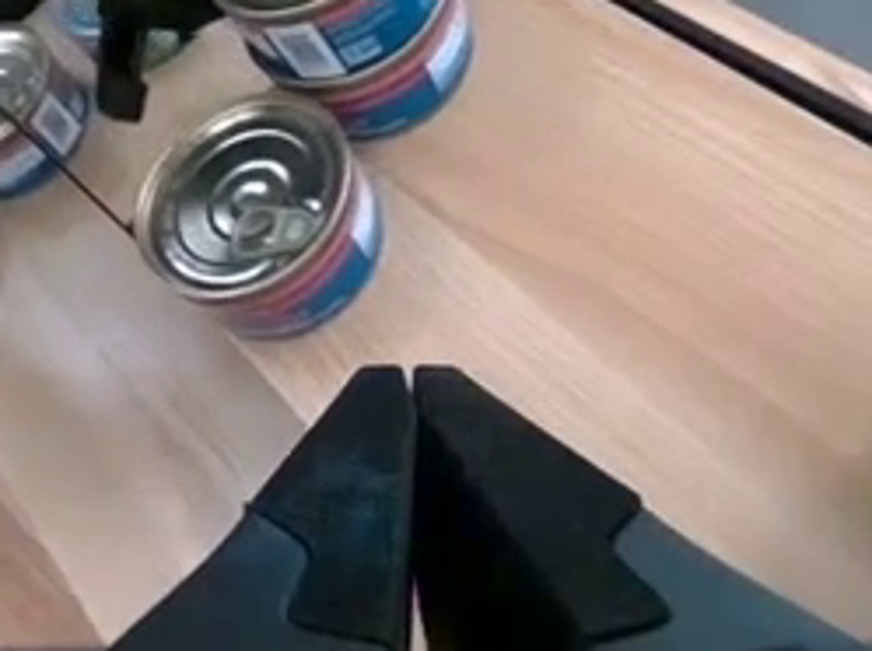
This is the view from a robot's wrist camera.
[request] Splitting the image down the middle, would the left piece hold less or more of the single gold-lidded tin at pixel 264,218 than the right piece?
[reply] more
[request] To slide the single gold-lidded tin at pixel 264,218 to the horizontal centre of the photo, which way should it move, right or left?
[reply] right
